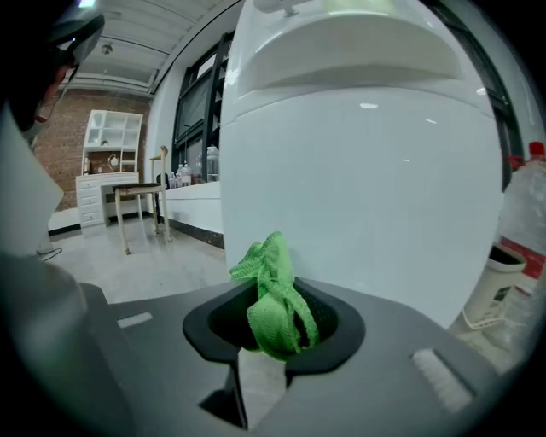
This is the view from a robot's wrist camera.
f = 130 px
Q1. Ranking point x=203, y=283 and point x=294, y=293 by distance from the camera, which comes out farther?
A1. Point x=203, y=283.

Q2. distance from the cloth at x=275, y=294 to the white panel at x=376, y=196?
A2. 9.6 cm.

Q3. How distant is point x=314, y=136 from point x=203, y=283?
A3. 54.0 cm.

Q4. How far away from the viewer does the cloth at x=275, y=294 sit?
A4. 8.3 cm.

Q5. How far away from the viewer does point x=328, y=252 sit?
A5. 9.4 cm.

